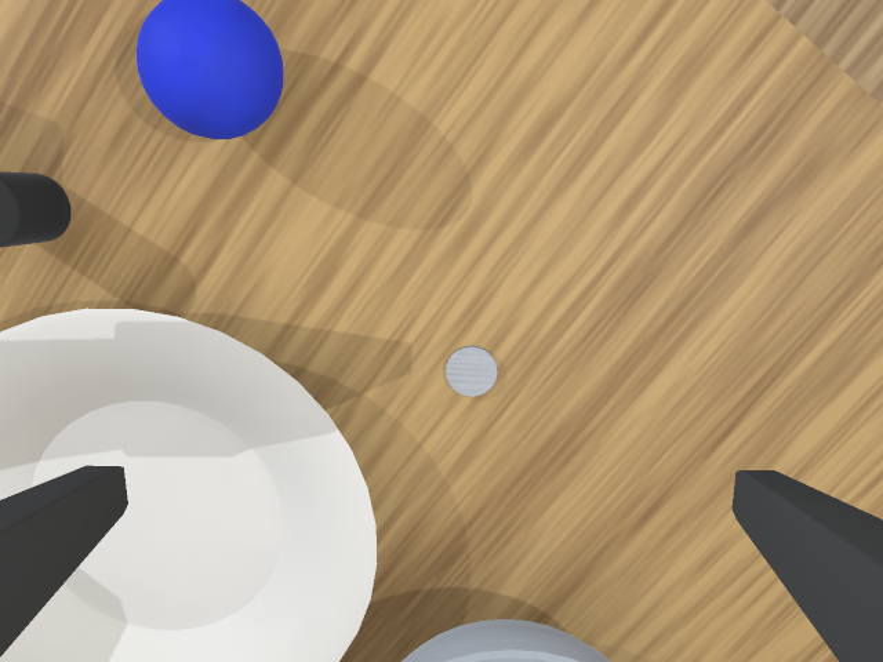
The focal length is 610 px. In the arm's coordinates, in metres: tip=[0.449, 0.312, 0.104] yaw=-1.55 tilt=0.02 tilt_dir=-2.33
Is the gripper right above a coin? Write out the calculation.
Coin: pixel (471, 371)
Where the gripper would land: (436, 334)
Offset right in the image ≈ 0.012 m
Offset up in the image ≈ -0.013 m
Image right, in the arm's axes = (cos(yaw), sin(yaw)) = (cos(-1.55), sin(-1.55)) = (0.021, -1.000)
Image up, in the arm's axes = (-sin(yaw), cos(yaw)) = (1.000, 0.021)
Move = offset right * image right + offset up * image up = 0.012 * (0.021, -1.000) + (-0.013) * (1.000, 0.021) = (-0.013, -0.012) m
Goal = tip + move = (0.449, 0.312) + (-0.013, -0.012) = (0.436, 0.300) m
Length of the move = sqrt((-0.013)^2 + (-0.012)^2) = 0.018 m
Lined up (within 0.02 m)? 0.018 < 0.02, so yes
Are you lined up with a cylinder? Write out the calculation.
Cylinder: pixel (31, 208)
Where the gripper would land: (436, 334)
Offset right in the image ≈ -0.123 m
Offset up in the image ≈ 0.044 m
Image right, in the arm's axes = (cos(yaw), sin(yaw)) = (cos(-1.55), sin(-1.55)) = (0.021, -1.000)
Image up, in the arm's axes = (-sin(yaw), cos(yaw)) = (1.000, 0.021)
Move = offset right * image right + offset up * image up = -0.123 * (0.021, -1.000) + 0.044 * (1.000, 0.021) = (0.041, 0.124) m
Goal = tip + move = (0.449, 0.312) + (0.041, 0.124) = (0.490, 0.436) m
Length of the move = sqrt(0.041^2 + 0.124^2) = 0.131 m
Lined up (within 0.02 m)? 0.131 >= 0.02, so no
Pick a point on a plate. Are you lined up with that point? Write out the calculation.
Plate: pixel (204, 493)
Where the gripper would land: (436, 334)
Offset right in the image ≈ -0.085 m
Offset up in the image ≈ -0.059 m
Image right, in the arm's axes = (cos(yaw), sin(yaw)) = (cos(-1.55), sin(-1.55)) = (0.021, -1.000)
Image up, in the arm's axes = (-sin(yaw), cos(yaw)) = (1.000, 0.021)
Move = offset right * image right + offset up * image up = -0.085 * (0.021, -1.000) + (-0.059) * (1.000, 0.021) = (-0.061, 0.084) m
Goal = tip + move = (0.449, 0.312) + (-0.061, 0.084) = (0.388, 0.396) m
Length of the move = sqrt((-0.061)^2 + 0.084^2) = 0.104 m
Lined up (within 0.02 m)? 0.104 >= 0.02, so no
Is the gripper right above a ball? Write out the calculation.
Ball: pixel (210, 66)
Where the gripper would land: (436, 334)
Offset right in the image ≈ -0.058 m
Offset up in the image ≈ 0.080 m
Image right, in the arm's axes = (cos(yaw), sin(yaw)) = (cos(-1.55), sin(-1.55)) = (0.021, -1.000)
Image up, in the arm's axes = (-sin(yaw), cos(yaw)) = (1.000, 0.021)
Move = offset right * image right + offset up * image up = -0.058 * (0.021, -1.000) + 0.080 * (1.000, 0.021) = (0.079, 0.060) m
Goal = tip + move = (0.449, 0.312) + (0.079, 0.060) = (0.528, 0.372) m
Length of the move = sqrt(0.079^2 + 0.060^2) = 0.099 m
Lined up (within 0.02 m)? 0.099 >= 0.02, so no
